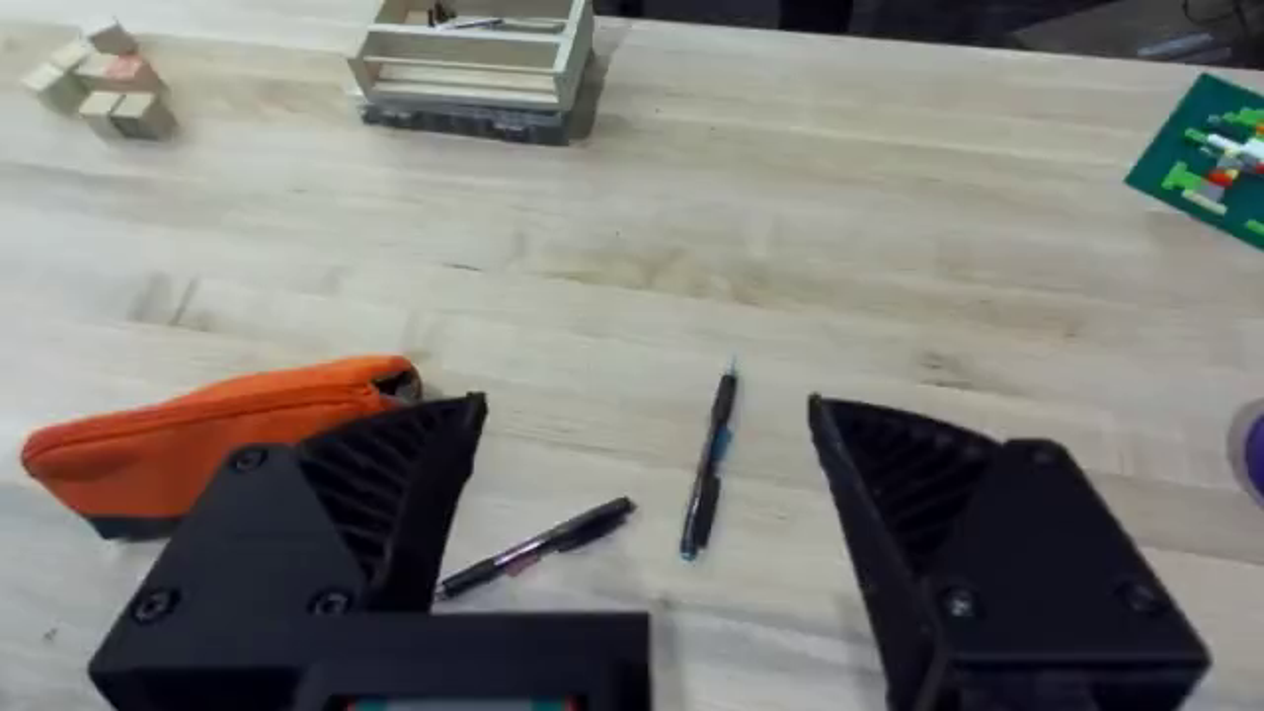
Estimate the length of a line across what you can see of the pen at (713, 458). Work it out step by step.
Actual size ≈ 13.5 cm
Edges: (688, 560), (736, 370)
Size in the image = √((736 - 688)² + (560 - 370)²) = 196 px
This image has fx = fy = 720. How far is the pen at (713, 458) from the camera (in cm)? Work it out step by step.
Distance = focal length × actual size / size in the image = 720 × 13.5 / 196 = 49.6 cm
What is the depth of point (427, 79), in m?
0.61
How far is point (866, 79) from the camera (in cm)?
65.7
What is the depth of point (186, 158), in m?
0.65
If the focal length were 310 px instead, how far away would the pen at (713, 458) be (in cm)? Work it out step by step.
Distance = focal length × actual size / size in the image = 310 × 13.5 / 196 = 21.4 cm
